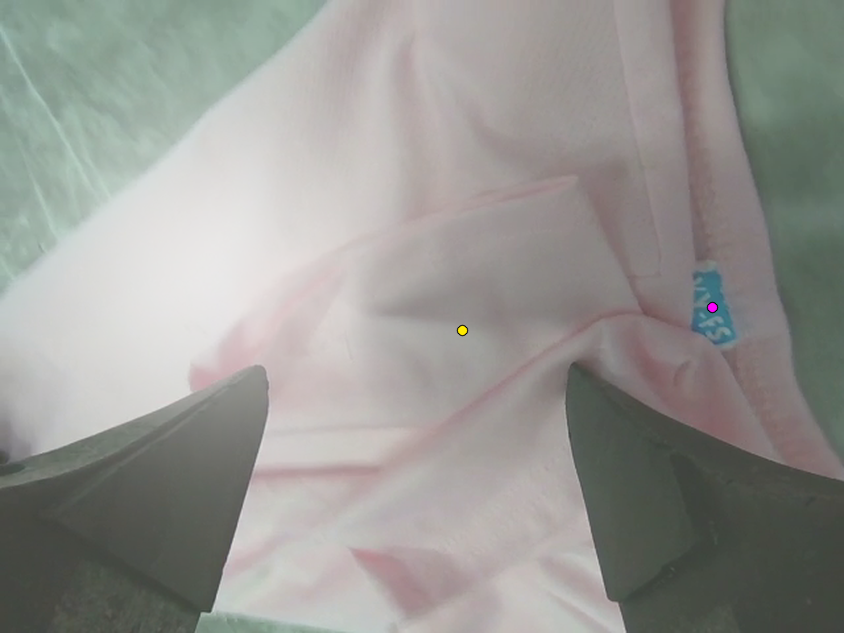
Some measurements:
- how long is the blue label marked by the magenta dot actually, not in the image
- 2.1 cm
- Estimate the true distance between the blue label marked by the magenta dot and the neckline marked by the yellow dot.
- 6.5 cm
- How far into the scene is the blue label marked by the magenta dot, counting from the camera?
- 12.5 cm
